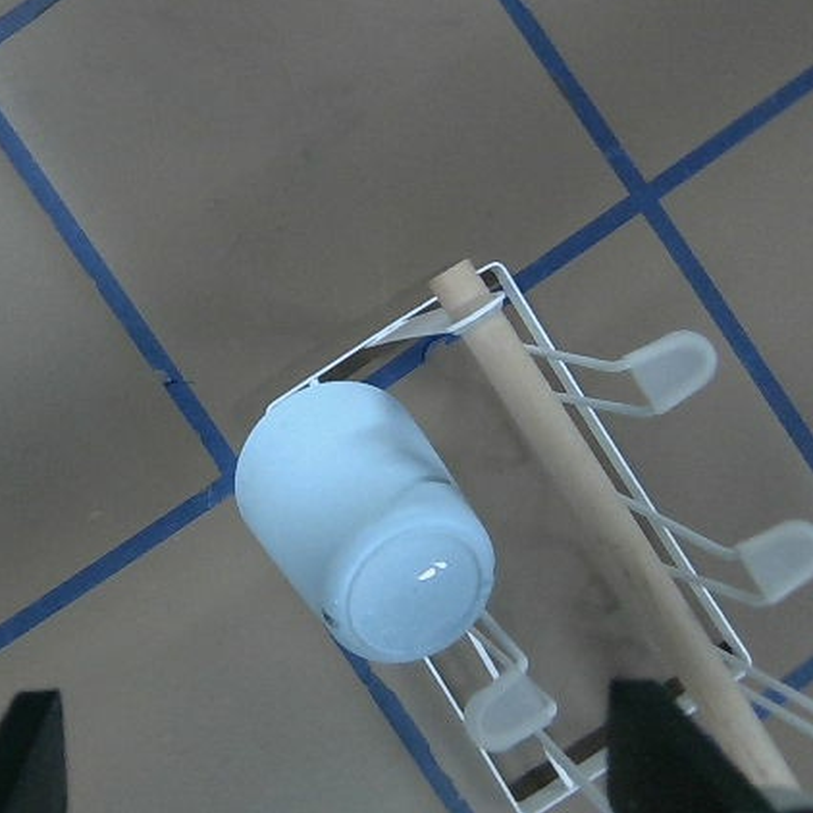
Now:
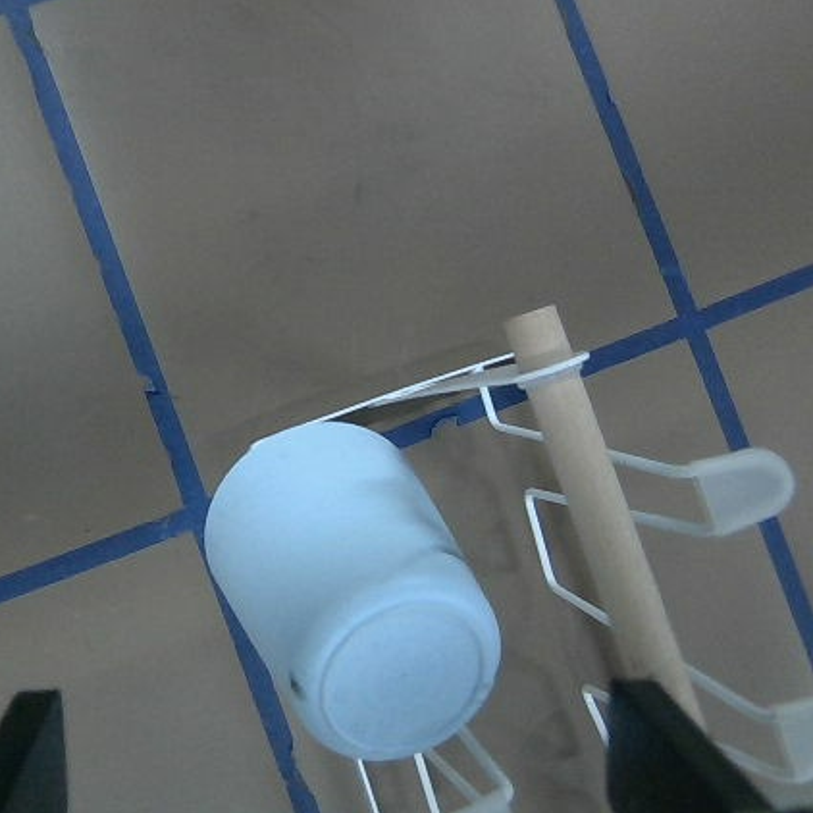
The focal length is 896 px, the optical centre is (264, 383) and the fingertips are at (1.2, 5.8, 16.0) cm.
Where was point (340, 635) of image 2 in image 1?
[352, 571]
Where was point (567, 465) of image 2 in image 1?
[507, 391]
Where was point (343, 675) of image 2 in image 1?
[363, 601]
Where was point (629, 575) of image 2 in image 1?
[576, 469]
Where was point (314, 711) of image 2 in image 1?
[348, 634]
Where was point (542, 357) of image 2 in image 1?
[465, 306]
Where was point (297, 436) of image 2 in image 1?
[295, 401]
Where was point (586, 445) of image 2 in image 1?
[519, 372]
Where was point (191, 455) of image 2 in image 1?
[217, 429]
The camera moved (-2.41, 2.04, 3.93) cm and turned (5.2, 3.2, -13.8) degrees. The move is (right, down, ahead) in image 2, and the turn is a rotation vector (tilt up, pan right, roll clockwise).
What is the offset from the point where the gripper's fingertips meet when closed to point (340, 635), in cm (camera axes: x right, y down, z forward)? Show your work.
Same point in image 1: (352, 571)
Lens distortion: small
Corrected for the turn = (352, 571) rotated by (-5.2, -3.2, 13.8) degrees = (245, 666)
Parallax in x = 245 - 340 = -95 px
Pixels from centre = 245 - 264 = -19 px
Depth = (focal length * move right - pixels from centre * move ahead) / parallax = (896 * (-2.41) - (-19) * 3.93) / (-95) = (-2159.36 - (-74.67)) / (-95) = -2084.69 / (-95) = 21.9 cm
Right of the camera = (x - centre x) * depth / focal length = (340 - 264) * 21.9 / 896 = 1.9 cm
Down from the camera = (y - centre y) * depth / focal length = (635 - 383) * 21.9 / 896 = 6.2 cm
From the fingertips = (right, down, depth) - fingertips = (1.9, 6.2, 21.9) - (1.2, 5.8, 16.0) = (0.7, 0.4, 5.9) cm
Between the fingers? no
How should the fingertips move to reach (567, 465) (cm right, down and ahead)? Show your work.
Same point in image 1: (507, 391)
Lens distortion: small
Corrected for the turn = (507, 391) rotated by (-5.2, -3.2, 13.8) degrees = (438, 523)
Parallax in x = 438 - 567 = -129 px
Pixels from centre = 438 - 264 = 174 px
Depth = (focal length * move right - pixels from centre * move ahead) / parallax = (896 * (-2.41) - 174 * 3.93) / (-129) = (-2159.36 - 683.82) / (-129) = -2843.18 / (-129) = 22.0 cm
Right of the camera = (x - centre x) * depth / focal length = (567 - 264) * 22.0 / 896 = 7.4 cm
Down from the camera = (y - centre y) * depth / focal length = (465 - 383) * 22.0 / 896 = 2.0 cm
From the fingertips = (right, down, depth) - fingertips = (7.4, 2.0, 22.0) - (1.2, 5.8, 16.0) = (6.2, -3.8, 6.0) cm
Between the fingers? no
